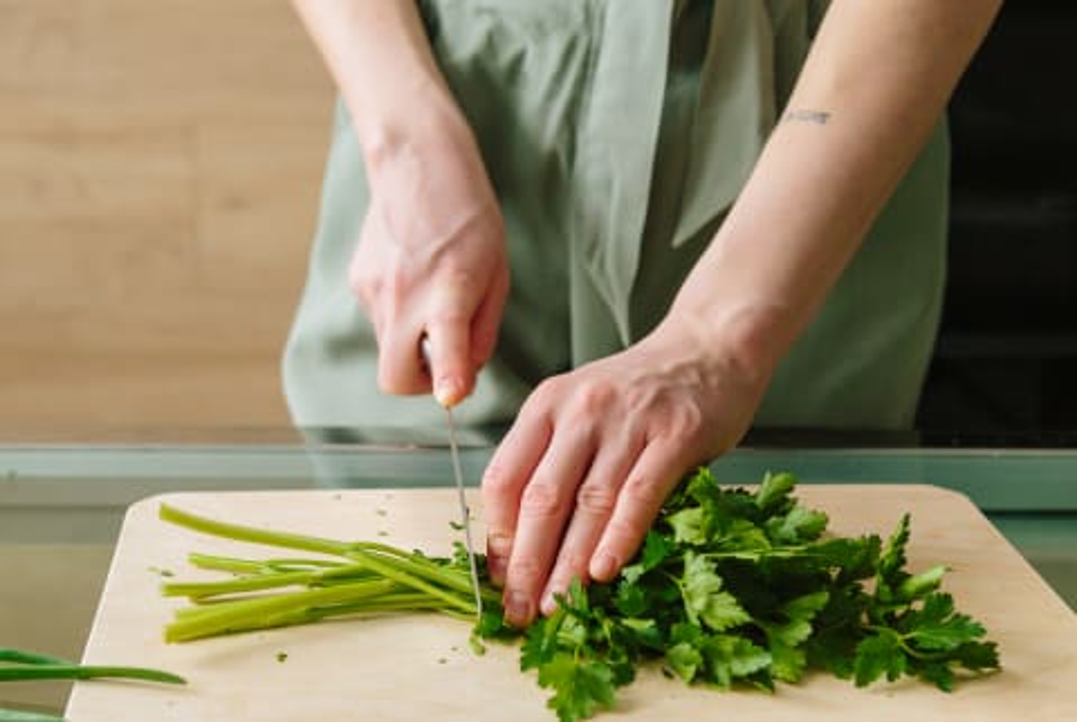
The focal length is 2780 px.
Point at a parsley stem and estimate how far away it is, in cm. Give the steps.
Location: (252, 532)
Endpoints: (160, 514), (346, 550)
Apparent span = √((346 - 160)² + (550 - 514)²) = 189 px
Real span ≈ 8.2 cm
Depth = focal length · real span / apparent span = 2780 · 8.2 / 189 = 120.6 cm
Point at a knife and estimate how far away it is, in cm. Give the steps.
Location: (458, 487)
Endpoints: (429, 337), (481, 619)
Apparent span = √((481 - 429)² + (619 - 337)²) = 287 px
Real span ≈ 12.2 cm
Depth = focal length · real span / apparent span = 2780 · 12.2 / 287 = 118.2 cm
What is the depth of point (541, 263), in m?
1.405
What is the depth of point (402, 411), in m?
1.432
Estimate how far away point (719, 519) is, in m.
1.141
